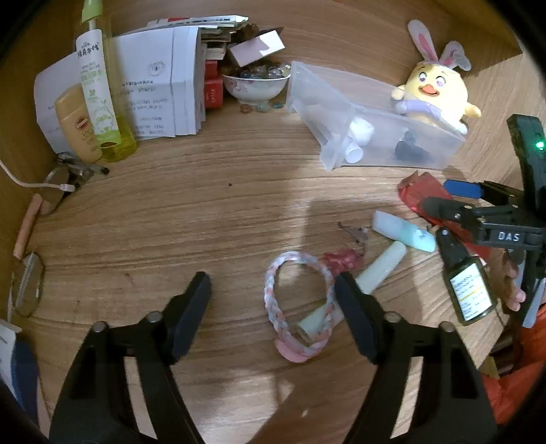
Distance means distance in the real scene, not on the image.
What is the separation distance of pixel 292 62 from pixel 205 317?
0.314 meters

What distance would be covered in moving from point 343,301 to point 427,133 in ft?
0.765

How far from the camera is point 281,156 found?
21.5 cm

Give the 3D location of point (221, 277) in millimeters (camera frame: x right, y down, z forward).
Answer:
(-34, 37, 132)

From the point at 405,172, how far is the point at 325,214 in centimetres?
15.8

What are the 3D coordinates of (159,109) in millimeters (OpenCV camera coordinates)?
(-126, -123, 184)

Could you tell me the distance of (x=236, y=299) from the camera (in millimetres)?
125

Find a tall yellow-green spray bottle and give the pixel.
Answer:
(102,102)

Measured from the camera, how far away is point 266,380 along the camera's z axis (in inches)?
3.76

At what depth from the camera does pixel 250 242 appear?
0.151 metres

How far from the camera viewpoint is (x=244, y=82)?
0.233 metres

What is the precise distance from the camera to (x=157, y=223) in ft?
0.492

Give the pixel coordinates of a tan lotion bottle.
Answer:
(76,124)

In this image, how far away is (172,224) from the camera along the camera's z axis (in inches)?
5.98

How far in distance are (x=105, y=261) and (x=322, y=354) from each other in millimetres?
170

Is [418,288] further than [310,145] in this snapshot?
No

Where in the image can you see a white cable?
(41,185)

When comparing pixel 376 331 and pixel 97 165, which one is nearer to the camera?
pixel 376 331

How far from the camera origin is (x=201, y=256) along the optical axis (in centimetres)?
13.9

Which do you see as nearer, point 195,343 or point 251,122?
point 195,343
